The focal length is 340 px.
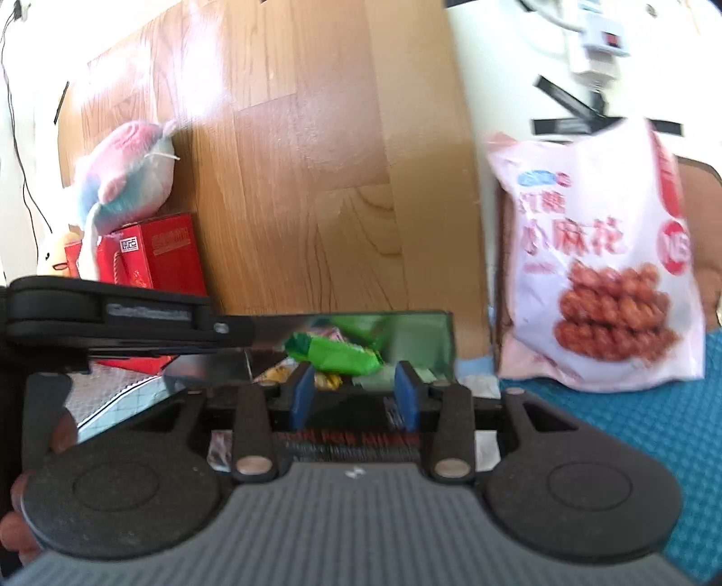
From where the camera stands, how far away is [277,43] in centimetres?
31.2

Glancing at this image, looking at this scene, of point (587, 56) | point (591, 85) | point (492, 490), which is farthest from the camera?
point (591, 85)

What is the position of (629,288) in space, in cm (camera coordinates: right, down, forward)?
(21.2, -0.2, 19.5)

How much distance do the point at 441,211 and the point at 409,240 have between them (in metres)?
0.05

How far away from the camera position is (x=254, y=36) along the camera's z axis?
1.029ft

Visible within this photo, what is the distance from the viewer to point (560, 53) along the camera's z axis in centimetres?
25.0

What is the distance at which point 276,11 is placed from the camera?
0.977ft

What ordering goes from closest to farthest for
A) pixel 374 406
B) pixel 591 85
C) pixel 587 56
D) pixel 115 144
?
pixel 374 406
pixel 587 56
pixel 591 85
pixel 115 144

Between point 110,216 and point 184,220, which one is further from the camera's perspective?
point 184,220

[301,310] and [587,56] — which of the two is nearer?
[587,56]

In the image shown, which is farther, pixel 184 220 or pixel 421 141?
pixel 184 220

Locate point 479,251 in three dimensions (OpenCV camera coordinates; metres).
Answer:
(0.137, -0.043, 0.348)

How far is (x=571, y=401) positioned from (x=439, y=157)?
0.26m

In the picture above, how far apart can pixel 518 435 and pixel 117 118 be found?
0.63 metres

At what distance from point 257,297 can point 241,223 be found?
10.2 cm

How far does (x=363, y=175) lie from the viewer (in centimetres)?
33.8

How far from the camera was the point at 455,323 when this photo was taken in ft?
1.27

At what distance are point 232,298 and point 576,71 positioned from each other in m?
0.52

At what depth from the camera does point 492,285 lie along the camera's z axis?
1.181 ft

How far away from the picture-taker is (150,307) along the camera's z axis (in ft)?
0.34

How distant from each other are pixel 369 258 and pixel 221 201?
205mm

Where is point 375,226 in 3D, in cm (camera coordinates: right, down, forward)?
(2.2, -7.1, 36.1)

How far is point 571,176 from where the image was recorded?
243mm
